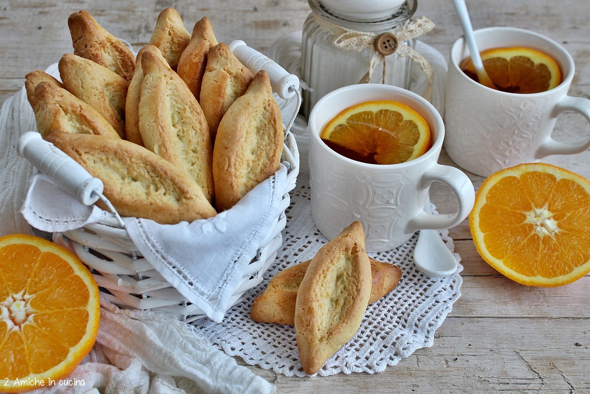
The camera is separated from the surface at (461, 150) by 27.8 inches.
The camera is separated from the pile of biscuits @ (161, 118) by 21.4 inches.
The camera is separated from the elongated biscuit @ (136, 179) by 20.9 inches.
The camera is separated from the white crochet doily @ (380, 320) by 23.2 inches.
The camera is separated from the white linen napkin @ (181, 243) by 20.4 inches.
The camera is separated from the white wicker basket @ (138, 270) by 20.9 inches.
